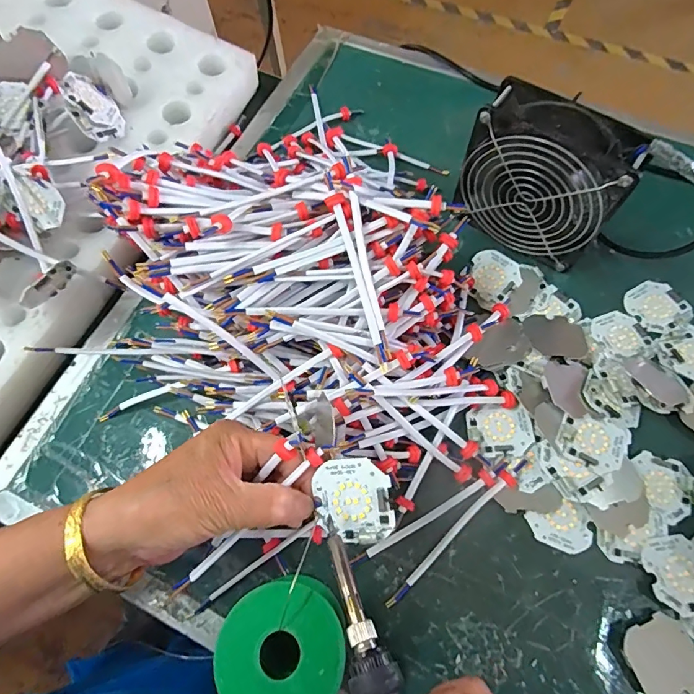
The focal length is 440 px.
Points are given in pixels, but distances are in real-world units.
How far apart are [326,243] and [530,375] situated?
0.619 feet

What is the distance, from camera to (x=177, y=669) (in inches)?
11.66

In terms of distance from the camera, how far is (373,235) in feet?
1.018

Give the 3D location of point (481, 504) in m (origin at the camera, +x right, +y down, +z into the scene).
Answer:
(0.097, 0.114, 0.318)

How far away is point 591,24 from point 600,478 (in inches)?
80.95

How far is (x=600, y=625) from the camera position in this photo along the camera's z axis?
0.290 metres

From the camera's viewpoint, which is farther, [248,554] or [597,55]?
[597,55]

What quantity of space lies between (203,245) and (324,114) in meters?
0.256

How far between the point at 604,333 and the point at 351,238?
229 mm

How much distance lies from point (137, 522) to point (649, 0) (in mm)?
2349

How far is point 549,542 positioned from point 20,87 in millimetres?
582

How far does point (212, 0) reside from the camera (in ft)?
5.518

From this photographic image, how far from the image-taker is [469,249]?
0.405m

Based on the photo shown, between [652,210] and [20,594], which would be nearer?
[20,594]

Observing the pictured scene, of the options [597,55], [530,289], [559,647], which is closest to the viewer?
[559,647]

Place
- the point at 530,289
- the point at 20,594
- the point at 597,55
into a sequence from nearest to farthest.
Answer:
the point at 20,594
the point at 530,289
the point at 597,55

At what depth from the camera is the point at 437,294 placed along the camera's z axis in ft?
1.038

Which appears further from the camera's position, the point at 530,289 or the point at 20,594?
the point at 530,289

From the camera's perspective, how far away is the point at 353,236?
306 mm

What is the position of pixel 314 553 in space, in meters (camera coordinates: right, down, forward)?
(-0.023, 0.147, 0.315)

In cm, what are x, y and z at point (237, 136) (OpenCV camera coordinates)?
(-11.7, -22.4, 47.0)

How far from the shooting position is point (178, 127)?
0.431m

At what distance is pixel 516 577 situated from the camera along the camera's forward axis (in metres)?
0.305
